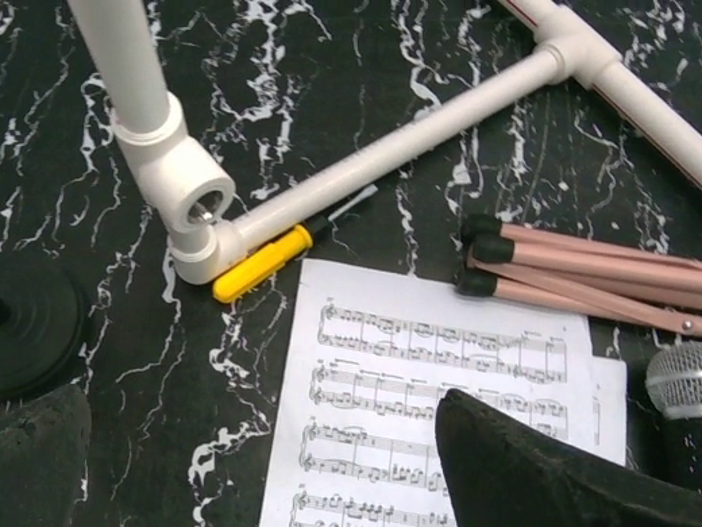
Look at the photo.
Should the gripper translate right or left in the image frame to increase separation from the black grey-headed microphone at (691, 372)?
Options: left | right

left

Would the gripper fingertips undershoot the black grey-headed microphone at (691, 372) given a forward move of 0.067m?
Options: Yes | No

Yes

